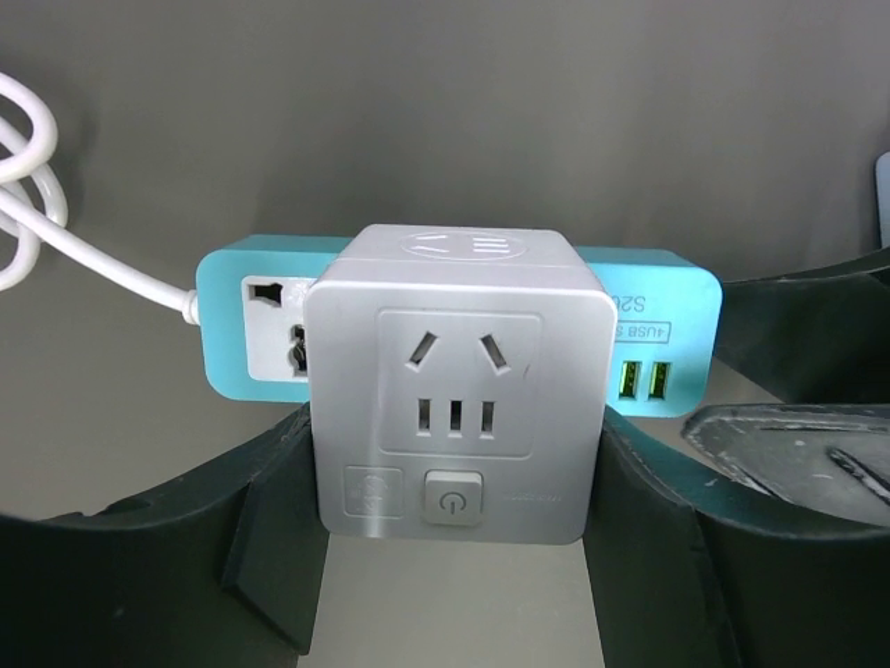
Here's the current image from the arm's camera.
**Question:** With one ping from a sonar on the camera, would it pick up the echo off the white plastic cube socket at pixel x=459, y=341 before the one off the teal power strip?
**Answer:** yes

**Question:** Which direction, right or left from the camera's perspective, does the white plastic cube socket travel if someone pushes it directly away from the teal power strip?
**Answer:** left

**Question:** Measuring x from the photo's centre, increasing to the right, is the teal power strip's horizontal error negative or positive?
**Answer:** positive

